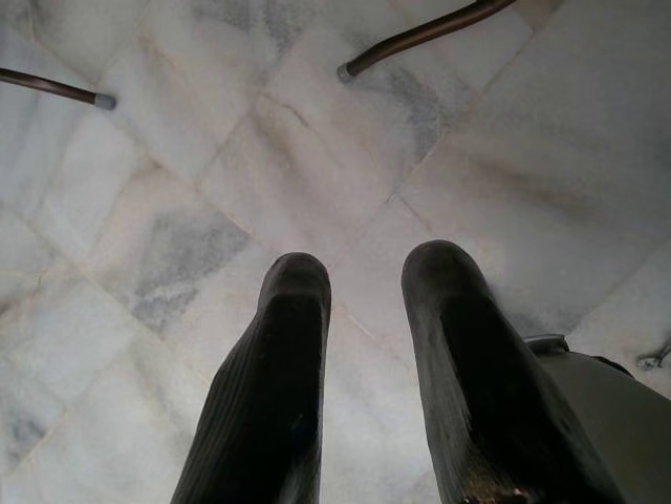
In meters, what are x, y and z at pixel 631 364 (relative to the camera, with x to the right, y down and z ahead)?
(0.390, 0.151, 0.565)

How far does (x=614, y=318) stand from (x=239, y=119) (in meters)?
0.622

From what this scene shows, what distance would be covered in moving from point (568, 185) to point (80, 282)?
820 mm

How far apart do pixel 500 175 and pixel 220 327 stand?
19.35 inches

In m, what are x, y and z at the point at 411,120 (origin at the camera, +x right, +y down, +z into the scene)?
(0.106, -0.192, 0.626)

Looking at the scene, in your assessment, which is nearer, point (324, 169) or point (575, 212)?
point (575, 212)

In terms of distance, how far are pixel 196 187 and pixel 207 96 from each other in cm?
15.1

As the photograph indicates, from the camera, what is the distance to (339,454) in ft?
2.152

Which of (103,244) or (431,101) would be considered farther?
(103,244)

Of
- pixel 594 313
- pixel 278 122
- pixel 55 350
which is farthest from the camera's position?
pixel 55 350

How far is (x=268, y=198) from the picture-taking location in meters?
0.677

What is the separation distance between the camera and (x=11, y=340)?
2.663 ft

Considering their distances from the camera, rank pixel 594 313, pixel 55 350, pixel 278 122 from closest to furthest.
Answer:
pixel 594 313
pixel 278 122
pixel 55 350

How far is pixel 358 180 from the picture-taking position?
64.5 centimetres

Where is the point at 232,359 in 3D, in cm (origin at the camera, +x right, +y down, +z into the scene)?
(-1.7, 1.7, 6.7)

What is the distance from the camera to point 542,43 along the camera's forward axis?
0.584 m

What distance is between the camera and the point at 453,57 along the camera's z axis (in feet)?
2.004

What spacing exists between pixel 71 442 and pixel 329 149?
27.96 inches

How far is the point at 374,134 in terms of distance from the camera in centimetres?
63.8

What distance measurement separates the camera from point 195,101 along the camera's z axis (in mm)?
705

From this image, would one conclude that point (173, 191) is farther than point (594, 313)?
Yes

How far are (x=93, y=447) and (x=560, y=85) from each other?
969 millimetres

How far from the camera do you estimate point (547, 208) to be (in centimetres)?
58.7
